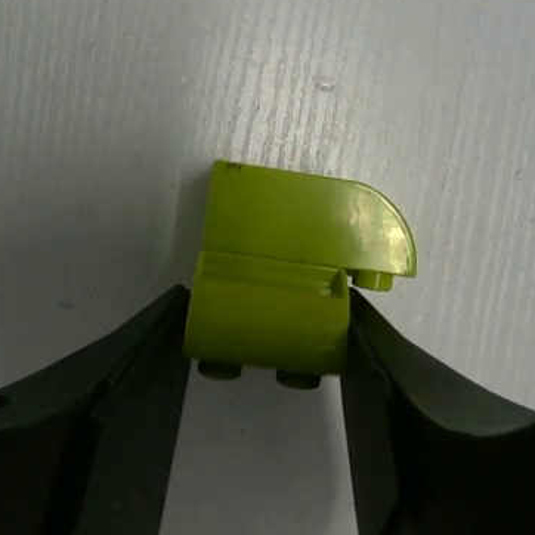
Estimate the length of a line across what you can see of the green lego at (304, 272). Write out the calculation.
Actual span ≈ 4.6 cm
Edge pixels: (287, 384), (320, 176)
Apparent span = √((320 − 287)² + (384 − 176)²) = 211 px
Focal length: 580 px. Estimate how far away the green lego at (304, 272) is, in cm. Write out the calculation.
Depth = focal length × actual span ÷ apparent span = 580 × 4.6 ÷ 211 = 12.6 cm
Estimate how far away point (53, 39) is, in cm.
14.4
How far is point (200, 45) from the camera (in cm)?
15.0
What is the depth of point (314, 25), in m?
0.155
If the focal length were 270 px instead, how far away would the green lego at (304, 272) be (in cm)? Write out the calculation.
Depth = focal length × actual span ÷ apparent span = 270 × 4.6 ÷ 211 = 5.9 cm
